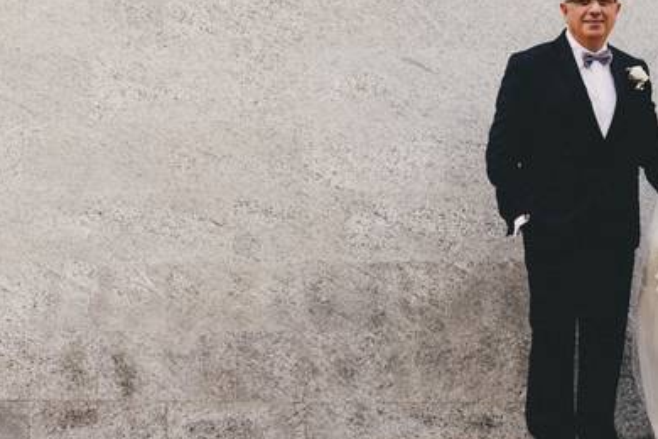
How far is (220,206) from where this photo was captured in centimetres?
640

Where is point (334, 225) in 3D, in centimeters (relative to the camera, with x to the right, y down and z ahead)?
(3, 3, 639)

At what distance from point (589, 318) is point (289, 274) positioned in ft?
4.67

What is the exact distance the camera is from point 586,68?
566 centimetres

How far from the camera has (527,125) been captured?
5615mm

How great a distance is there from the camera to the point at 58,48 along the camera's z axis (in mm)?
6370

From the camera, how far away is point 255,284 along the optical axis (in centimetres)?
642

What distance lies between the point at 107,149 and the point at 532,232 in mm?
2023

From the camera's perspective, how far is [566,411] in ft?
18.9

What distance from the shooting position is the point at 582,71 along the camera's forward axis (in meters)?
5.65

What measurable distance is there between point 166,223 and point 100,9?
103 centimetres

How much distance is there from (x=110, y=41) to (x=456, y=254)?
1.86m

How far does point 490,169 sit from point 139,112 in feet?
5.67

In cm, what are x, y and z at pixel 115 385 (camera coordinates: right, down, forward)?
(-98, 76, 647)

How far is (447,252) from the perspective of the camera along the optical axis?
21.0 ft

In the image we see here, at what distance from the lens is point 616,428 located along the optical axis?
21.2 feet

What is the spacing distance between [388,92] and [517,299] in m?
1.12

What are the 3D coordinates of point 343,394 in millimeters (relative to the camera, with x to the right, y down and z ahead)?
(65, 796, 6446)
